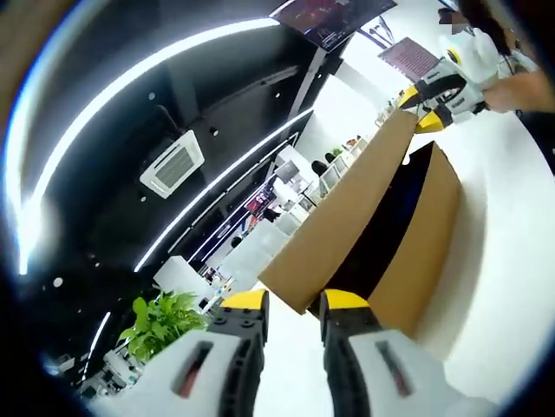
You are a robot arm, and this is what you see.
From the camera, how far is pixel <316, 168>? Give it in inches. 126.7 inches.
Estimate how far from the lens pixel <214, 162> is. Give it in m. 3.517 metres.
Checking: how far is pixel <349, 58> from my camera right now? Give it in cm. 331.1 centimetres.
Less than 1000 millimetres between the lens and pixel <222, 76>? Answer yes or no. No.
